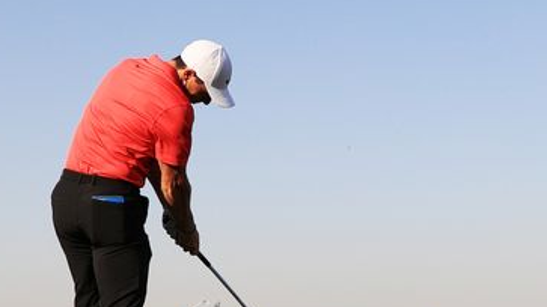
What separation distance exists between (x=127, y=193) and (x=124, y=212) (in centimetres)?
15

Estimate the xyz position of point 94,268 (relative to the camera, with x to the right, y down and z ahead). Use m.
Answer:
(-1.25, 0.80, 7.35)

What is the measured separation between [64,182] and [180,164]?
87cm

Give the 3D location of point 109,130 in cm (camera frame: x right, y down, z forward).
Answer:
(-111, -16, 723)

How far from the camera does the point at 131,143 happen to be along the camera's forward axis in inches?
283

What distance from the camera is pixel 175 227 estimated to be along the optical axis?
24.9 feet

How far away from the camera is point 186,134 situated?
7.18 m

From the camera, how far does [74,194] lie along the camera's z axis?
7231 mm

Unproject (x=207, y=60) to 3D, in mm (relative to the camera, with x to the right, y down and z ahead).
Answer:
(-462, -641, 7454)

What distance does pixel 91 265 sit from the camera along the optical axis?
24.7 ft

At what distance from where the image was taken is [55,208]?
291 inches

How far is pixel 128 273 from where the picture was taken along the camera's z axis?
7.13 meters

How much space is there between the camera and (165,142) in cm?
710

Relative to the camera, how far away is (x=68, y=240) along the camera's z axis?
7.40m

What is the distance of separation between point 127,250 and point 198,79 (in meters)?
1.30

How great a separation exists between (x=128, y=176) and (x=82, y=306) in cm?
110
